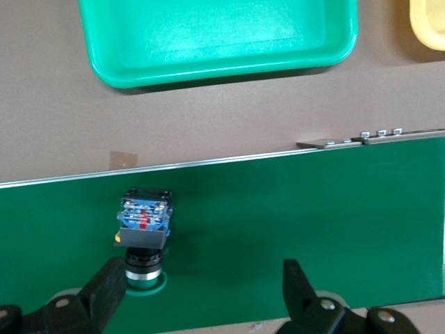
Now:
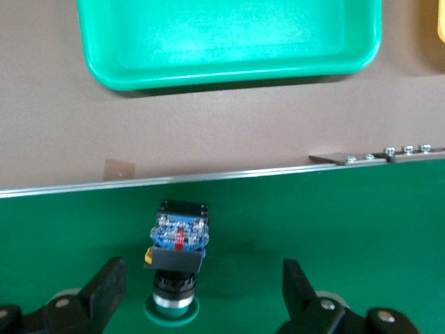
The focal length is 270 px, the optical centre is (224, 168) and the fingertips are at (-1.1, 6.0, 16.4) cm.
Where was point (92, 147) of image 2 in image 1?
[98, 140]
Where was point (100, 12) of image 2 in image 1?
[101, 17]
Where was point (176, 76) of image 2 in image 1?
[172, 74]
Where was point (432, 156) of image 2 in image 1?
[403, 138]
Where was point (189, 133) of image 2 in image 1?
[185, 126]
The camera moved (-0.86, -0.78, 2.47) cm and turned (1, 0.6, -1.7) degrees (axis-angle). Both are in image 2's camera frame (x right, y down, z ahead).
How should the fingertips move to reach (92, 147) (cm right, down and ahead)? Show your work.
Match in image 1: (98, 140)
Lens distortion: small
With the camera's turn undone = (98, 140) rotated by (-1, -0.6, 1.7) degrees = (96, 141)
Parallax in y = 141 - 147 = -6 px, too small to triangulate
Estimated depth ~ 25.8 cm
Right of the camera = (x - centre x) * depth / focal length = (92 - 224) * 25.8 / 270 = -12.6 cm
Down from the camera = (y - centre y) * depth / focal length = (147 - 168) * 25.8 / 270 = -2.0 cm
Offset = (right, down, depth) - fingertips = (-12.6, -2.0, 25.8) - (-1.1, 6.0, 16.4) = (-11.5, -8.0, 9.4) cm
Between the fingers? no
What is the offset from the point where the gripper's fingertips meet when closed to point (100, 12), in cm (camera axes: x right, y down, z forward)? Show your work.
Match in image 1: (101, 17)
Lens distortion: small
With the camera's turn undone = (101, 17) rotated by (-1, -0.6, 1.7) degrees = (103, 19)
Parallax in y = 19 - 12 = 7 px, too small to triangulate
Estimated depth ~ 23.0 cm
Right of the camera ~ -10.7 cm
Down from the camera ~ -13.5 cm
Offset = (right, down, depth) - fingertips = (-10.7, -13.5, 23.0) - (-1.1, 6.0, 16.4) = (-9.6, -19.5, 6.6) cm
Between the fingers? no
